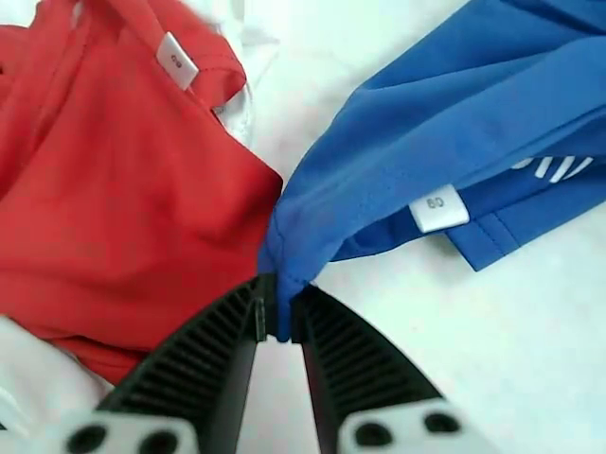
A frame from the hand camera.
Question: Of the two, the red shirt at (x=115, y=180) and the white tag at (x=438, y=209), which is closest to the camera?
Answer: The white tag.

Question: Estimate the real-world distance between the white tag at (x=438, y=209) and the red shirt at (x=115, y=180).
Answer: 11.6cm.

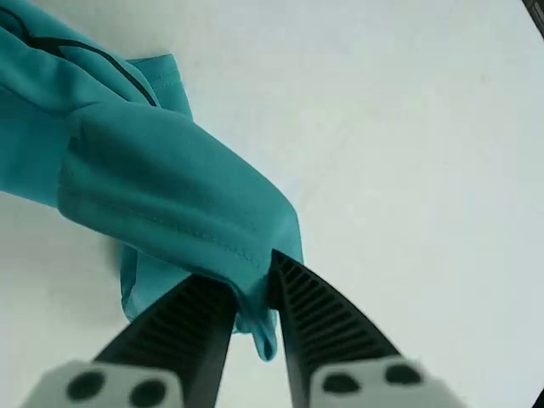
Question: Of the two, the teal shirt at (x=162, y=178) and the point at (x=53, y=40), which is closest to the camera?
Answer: The teal shirt at (x=162, y=178).

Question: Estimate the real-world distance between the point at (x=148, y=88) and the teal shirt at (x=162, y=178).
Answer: 11.0cm.

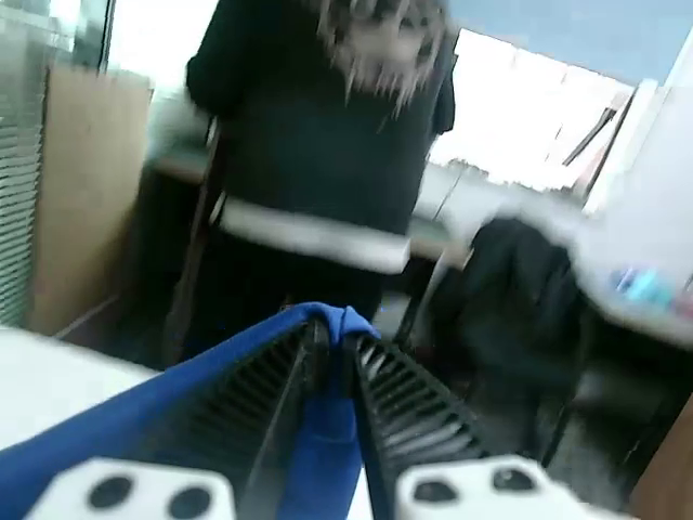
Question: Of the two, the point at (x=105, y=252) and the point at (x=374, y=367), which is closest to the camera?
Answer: The point at (x=374, y=367).

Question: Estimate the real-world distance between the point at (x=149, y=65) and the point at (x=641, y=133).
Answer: 198.8cm.

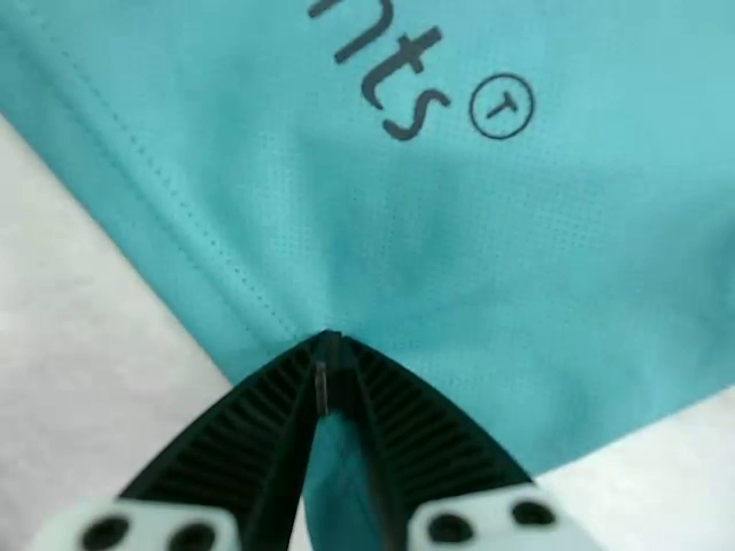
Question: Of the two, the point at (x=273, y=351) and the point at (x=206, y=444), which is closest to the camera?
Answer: The point at (x=206, y=444).

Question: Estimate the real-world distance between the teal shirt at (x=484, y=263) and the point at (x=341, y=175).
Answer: 3.8cm.

